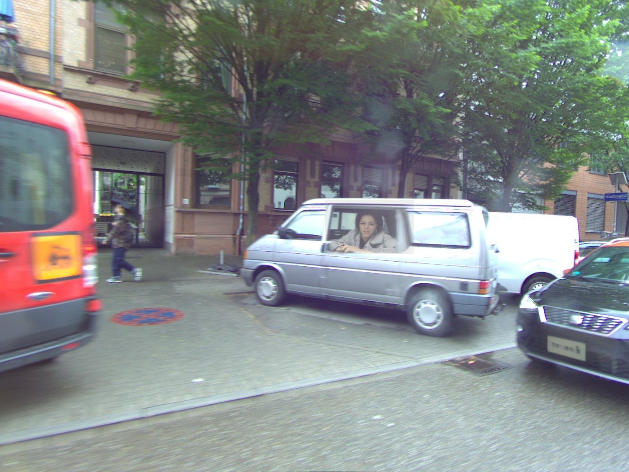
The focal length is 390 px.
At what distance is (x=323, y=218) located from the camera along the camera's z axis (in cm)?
654

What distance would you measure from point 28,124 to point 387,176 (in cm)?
1480

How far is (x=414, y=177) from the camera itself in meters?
18.0

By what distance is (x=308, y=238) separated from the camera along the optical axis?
6645 millimetres

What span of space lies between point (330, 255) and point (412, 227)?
4.67 feet

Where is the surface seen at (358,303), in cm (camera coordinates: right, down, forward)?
(85, 124, 731)

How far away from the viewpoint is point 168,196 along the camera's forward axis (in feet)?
46.5

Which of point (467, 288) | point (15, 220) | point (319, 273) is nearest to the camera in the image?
point (15, 220)

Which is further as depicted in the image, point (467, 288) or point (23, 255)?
point (467, 288)

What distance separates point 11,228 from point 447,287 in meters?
4.90

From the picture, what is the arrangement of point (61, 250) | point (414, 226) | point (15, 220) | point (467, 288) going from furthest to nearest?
point (414, 226)
point (467, 288)
point (61, 250)
point (15, 220)

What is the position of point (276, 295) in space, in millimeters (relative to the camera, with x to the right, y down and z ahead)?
(-671, 1024, 6947)

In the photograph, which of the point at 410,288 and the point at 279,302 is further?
the point at 279,302

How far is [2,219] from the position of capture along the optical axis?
2.97 meters

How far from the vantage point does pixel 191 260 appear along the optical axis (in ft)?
38.2

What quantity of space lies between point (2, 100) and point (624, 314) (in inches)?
216

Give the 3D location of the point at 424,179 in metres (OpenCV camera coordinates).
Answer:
(5.27, -2.57, 18.23)

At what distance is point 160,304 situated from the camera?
6.54 m

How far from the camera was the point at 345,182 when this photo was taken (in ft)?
51.9

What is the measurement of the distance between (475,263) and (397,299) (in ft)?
4.16

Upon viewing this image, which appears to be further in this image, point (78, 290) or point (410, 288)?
point (410, 288)

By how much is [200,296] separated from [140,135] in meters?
7.93

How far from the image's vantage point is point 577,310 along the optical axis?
3.65 meters
